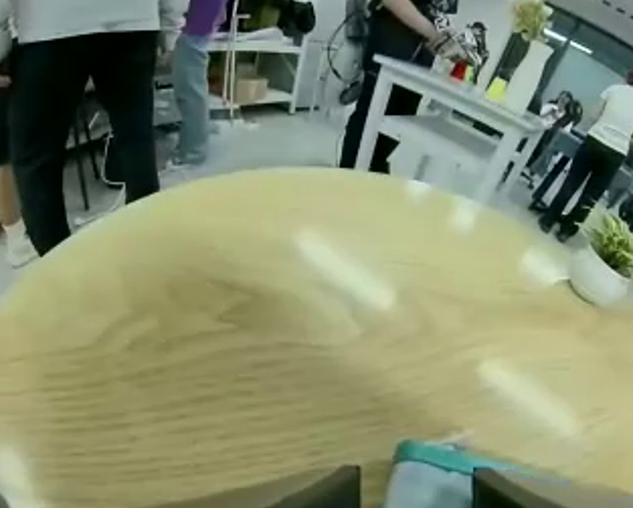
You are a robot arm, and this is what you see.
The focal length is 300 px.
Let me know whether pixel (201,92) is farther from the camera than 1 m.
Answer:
yes
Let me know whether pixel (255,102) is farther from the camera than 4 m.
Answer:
no
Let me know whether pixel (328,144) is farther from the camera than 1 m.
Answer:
yes
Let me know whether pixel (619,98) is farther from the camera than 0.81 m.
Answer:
yes
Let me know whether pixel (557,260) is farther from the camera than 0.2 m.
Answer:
yes
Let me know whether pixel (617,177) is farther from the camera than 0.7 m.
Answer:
yes
